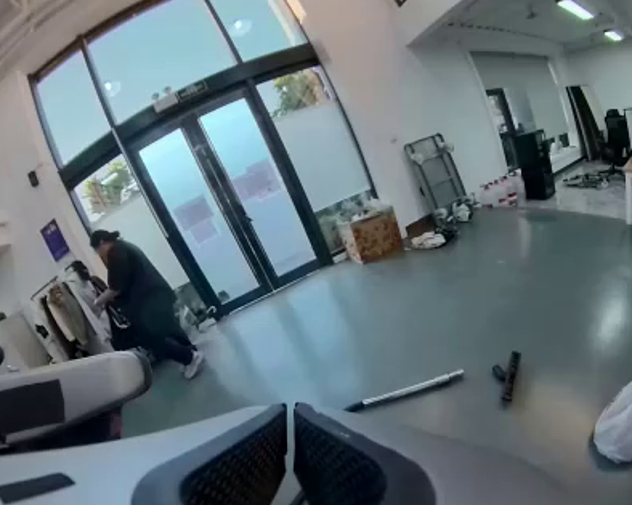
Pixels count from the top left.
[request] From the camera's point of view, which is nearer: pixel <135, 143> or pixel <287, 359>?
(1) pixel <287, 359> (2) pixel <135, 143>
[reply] (1) pixel <287, 359>
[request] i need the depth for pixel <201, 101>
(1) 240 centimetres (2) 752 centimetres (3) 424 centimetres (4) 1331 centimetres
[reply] (1) 240 centimetres
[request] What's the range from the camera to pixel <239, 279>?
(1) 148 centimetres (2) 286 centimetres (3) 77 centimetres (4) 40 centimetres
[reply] (2) 286 centimetres
